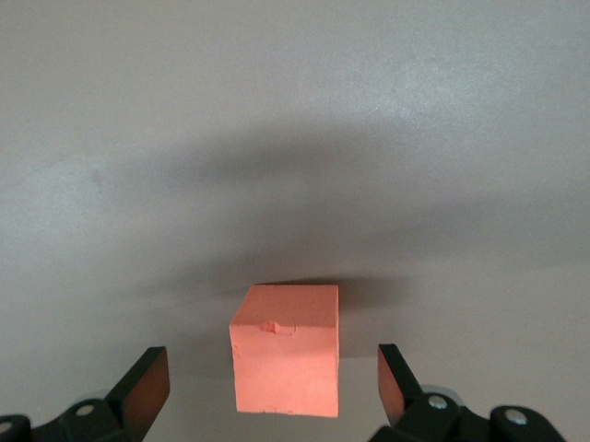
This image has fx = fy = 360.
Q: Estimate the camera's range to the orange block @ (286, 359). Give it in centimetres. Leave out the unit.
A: 21.3
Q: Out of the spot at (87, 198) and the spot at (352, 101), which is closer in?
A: spot at (352, 101)
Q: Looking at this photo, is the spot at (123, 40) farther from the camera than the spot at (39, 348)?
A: no
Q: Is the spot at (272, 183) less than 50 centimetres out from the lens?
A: yes
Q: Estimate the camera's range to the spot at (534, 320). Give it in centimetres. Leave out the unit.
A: 23.9
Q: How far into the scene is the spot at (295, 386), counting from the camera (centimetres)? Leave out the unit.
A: 21.7
